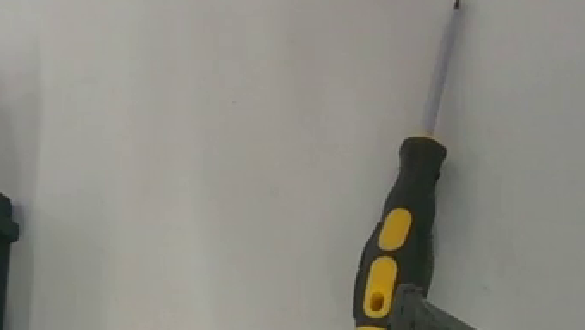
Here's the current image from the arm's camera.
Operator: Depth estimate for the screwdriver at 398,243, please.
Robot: 27.8 centimetres.
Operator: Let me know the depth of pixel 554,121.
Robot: 29.5 centimetres.
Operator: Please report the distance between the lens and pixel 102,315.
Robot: 33.5 centimetres.
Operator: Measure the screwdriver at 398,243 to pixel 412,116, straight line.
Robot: 6.5 centimetres.
